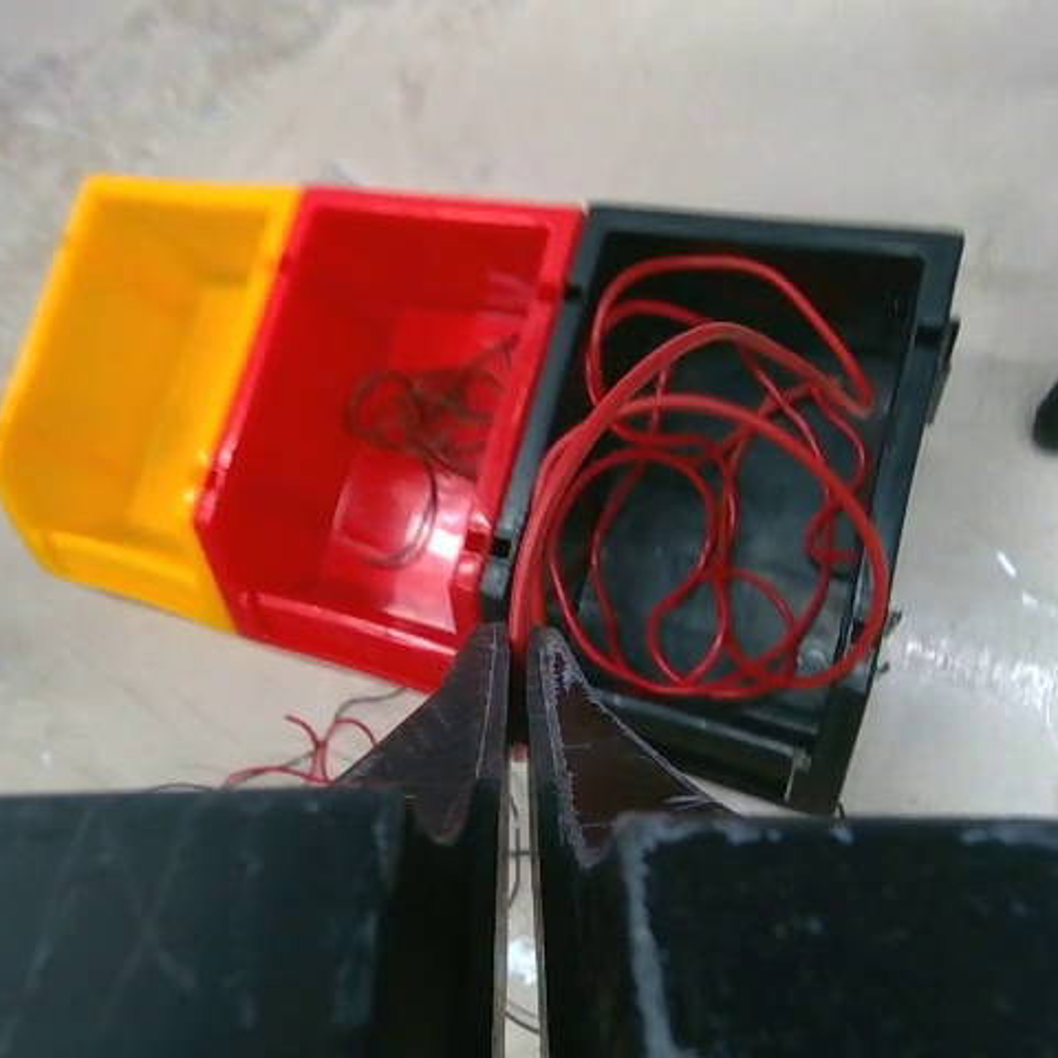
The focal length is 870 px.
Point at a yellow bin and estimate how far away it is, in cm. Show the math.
Position in the image: (117, 397)
Opposite edges: (98, 586), (163, 182)
Size in the image = √((163 - 98)² + (586 - 182)²) = 409 px
Real size ≈ 17.9 cm
Depth = focal length × real size / size in the image = 870 × 17.9 / 409 = 38.1 cm
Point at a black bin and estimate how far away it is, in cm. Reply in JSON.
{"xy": [880, 285], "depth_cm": 27.6}
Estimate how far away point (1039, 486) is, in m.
0.302
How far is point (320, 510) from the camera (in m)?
0.379
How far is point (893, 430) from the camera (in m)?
0.246
